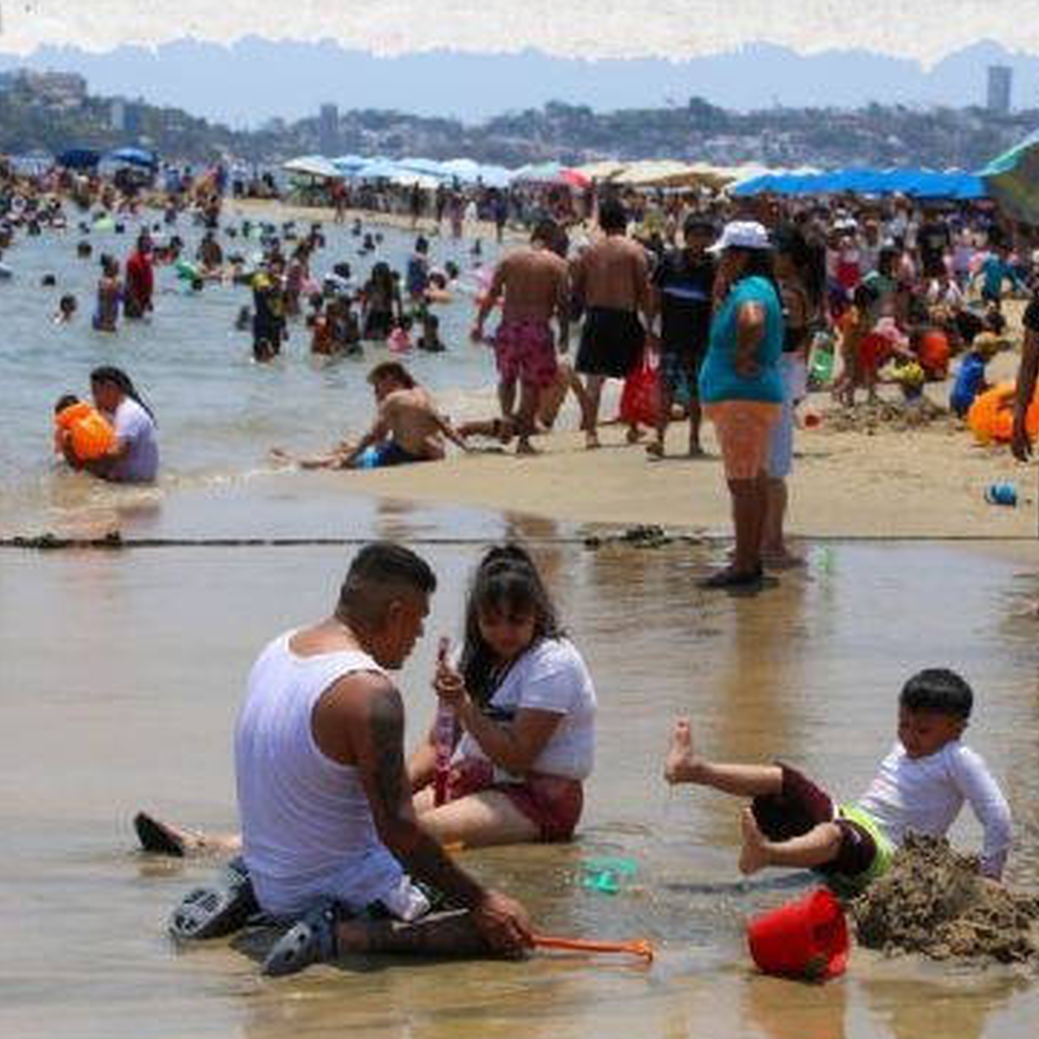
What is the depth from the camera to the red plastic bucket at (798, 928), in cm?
578.1
